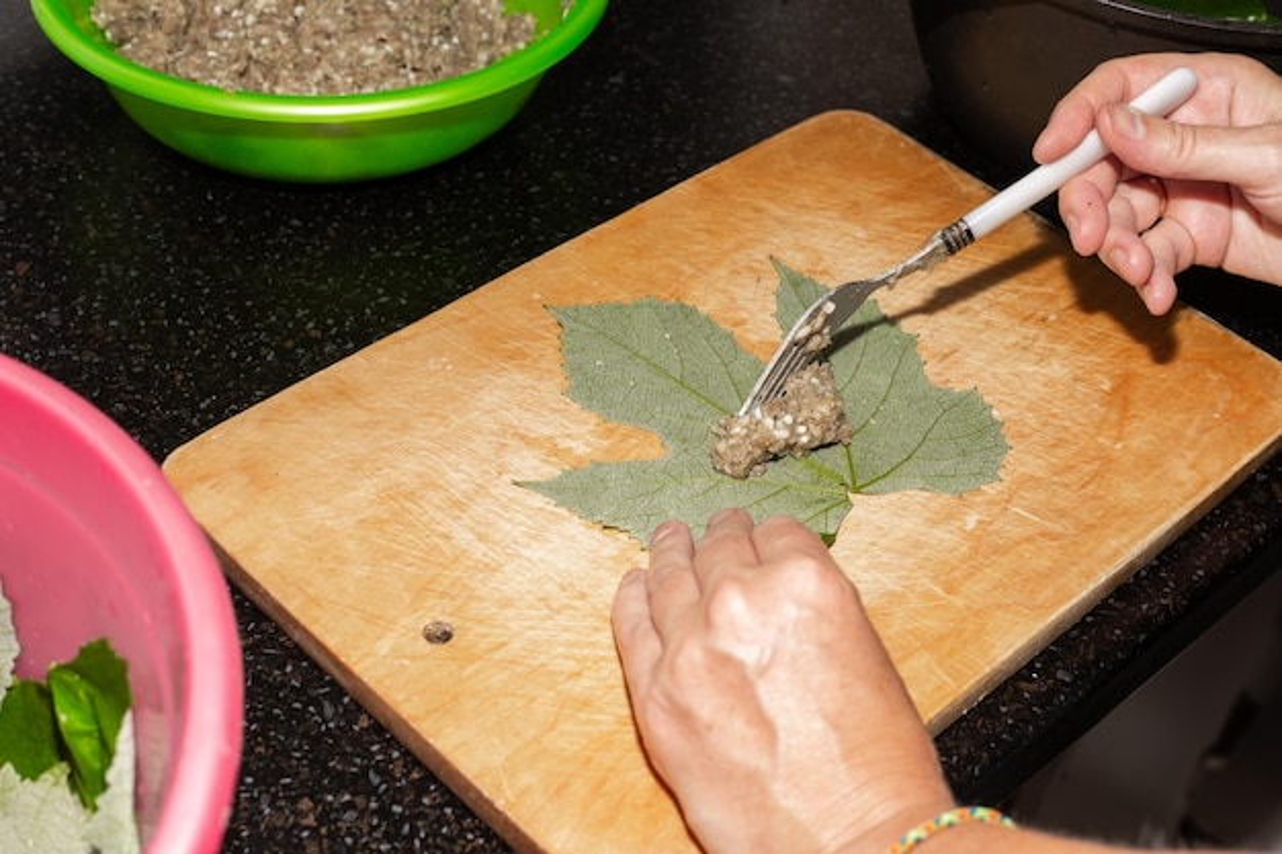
Query: how far away is the white fork handle from the camera in this shot
[centimeters] Leave out the unit.
Result: 72.8
Query: Give the 3D distance separating the white fork handle at x=1076, y=158 and the fork at x=949, y=244. [centimeters] Leave out the unit.
Result: 4.8
Query: Give me the range from the camera to the point at x=551, y=553. [centimeters] Leave out the unit.
Result: 67.9
Query: The green grape leaf on board at x=719, y=377 closer than 90 cm to the lens? Return a boolean.
Result: True
